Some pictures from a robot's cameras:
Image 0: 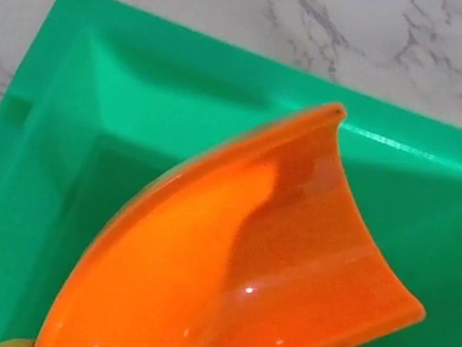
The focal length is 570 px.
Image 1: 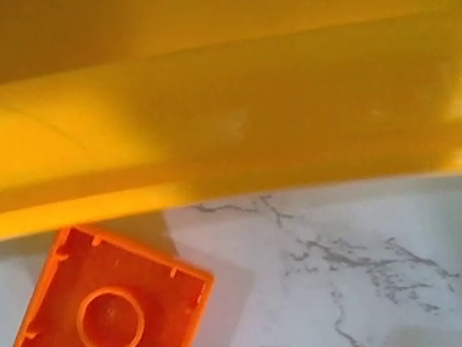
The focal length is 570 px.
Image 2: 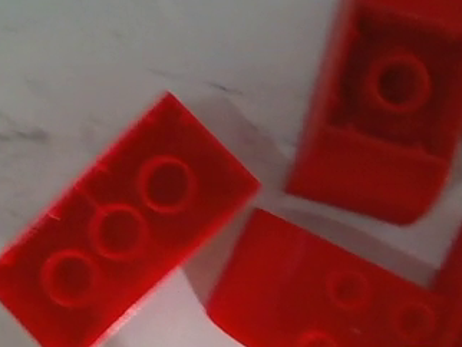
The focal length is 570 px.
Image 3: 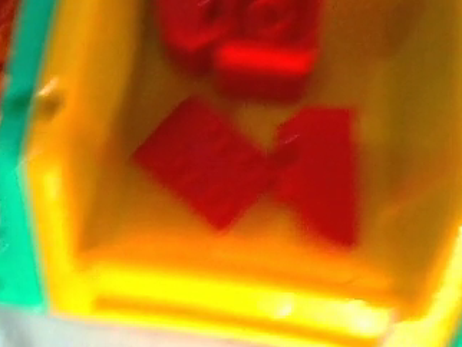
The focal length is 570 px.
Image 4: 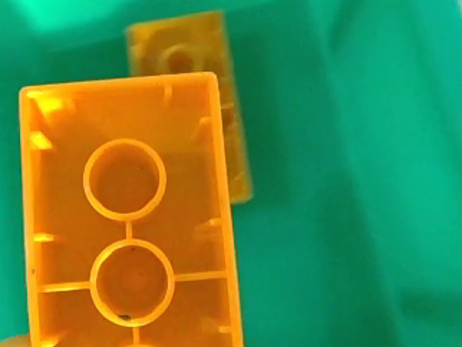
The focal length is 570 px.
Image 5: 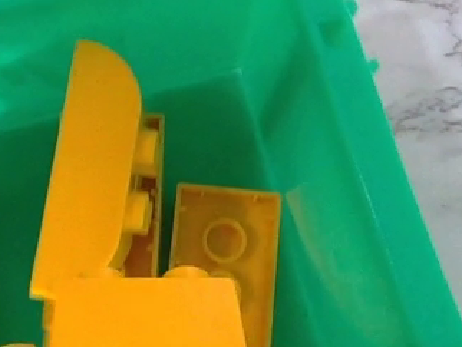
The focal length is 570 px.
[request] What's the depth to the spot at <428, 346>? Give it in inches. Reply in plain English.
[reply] 4.4in, roughly.
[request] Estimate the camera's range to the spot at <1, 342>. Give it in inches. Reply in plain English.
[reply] 6.8in from the camera.
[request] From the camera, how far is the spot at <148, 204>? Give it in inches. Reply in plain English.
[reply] Maybe 5.4in.
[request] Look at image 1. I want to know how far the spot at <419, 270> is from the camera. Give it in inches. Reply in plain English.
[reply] The spot at <419, 270> sits about 4.7in away.
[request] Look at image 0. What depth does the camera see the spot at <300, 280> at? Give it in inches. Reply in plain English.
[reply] Somewhere near 3.4in.
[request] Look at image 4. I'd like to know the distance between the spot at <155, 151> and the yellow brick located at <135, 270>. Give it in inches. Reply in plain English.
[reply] That's roughly 0.8in.
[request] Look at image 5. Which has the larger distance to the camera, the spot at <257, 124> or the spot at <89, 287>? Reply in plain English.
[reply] The spot at <257, 124>, it's more distant.
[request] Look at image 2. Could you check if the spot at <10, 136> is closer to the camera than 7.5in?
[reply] yes
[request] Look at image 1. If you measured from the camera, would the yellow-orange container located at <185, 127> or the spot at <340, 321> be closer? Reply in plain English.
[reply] Closer: the yellow-orange container located at <185, 127>
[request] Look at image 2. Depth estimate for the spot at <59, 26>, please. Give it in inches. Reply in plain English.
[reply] The camera is 5.9in from the spot at <59, 26>.
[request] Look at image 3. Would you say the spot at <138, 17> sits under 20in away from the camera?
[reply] yes
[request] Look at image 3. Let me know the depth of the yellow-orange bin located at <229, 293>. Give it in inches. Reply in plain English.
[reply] It's roughly 6.8in from the lens.
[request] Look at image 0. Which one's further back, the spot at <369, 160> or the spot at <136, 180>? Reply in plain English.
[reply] It would be the spot at <136, 180>.
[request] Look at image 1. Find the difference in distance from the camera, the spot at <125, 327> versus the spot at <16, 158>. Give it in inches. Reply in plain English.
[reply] The spot at <125, 327> is 1.2in farther back.
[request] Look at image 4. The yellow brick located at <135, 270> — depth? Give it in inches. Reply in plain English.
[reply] 3.3in from the camera.
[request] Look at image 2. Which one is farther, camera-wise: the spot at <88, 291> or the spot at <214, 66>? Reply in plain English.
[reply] The farther one is the spot at <214, 66>.
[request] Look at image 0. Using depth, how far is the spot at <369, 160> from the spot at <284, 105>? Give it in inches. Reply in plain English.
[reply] Around 1.0in.
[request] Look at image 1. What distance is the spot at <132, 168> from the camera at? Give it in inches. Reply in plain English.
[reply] Its depth is about 3.3in.
